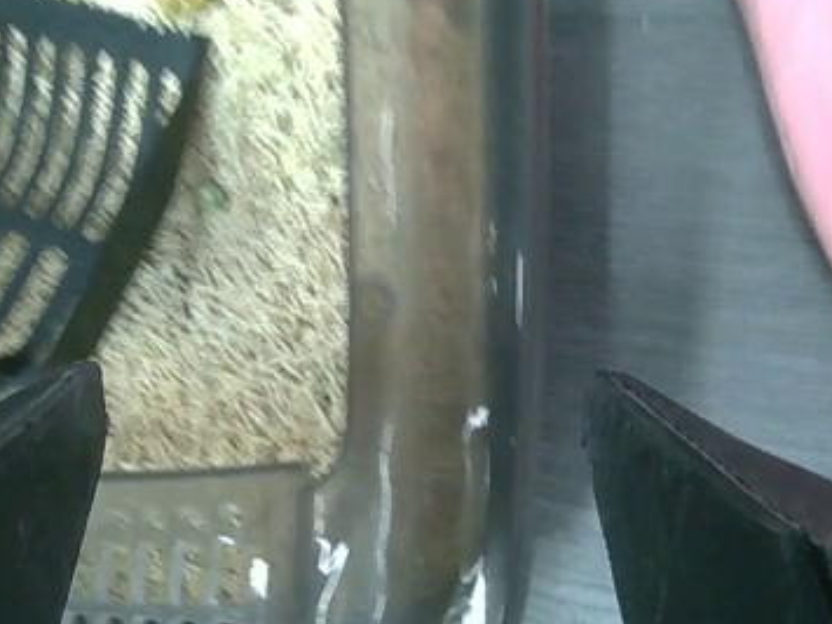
measured fingertip distance to the scoop - 6.9 inches
